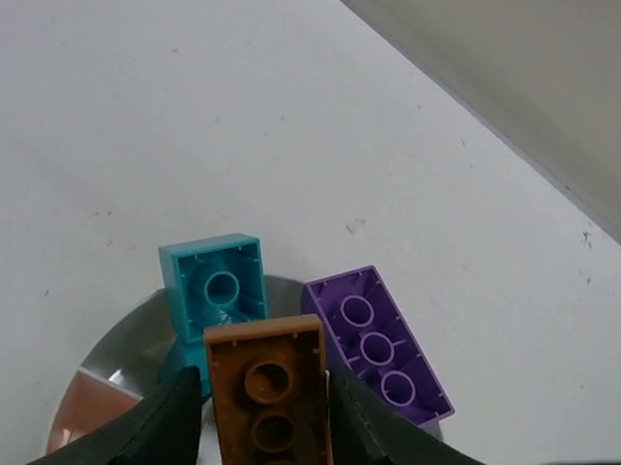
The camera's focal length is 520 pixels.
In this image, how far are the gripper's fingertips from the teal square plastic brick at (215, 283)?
~47 mm
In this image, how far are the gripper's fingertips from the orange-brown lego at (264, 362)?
~19 mm
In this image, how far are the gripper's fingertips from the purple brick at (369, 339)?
~56 mm
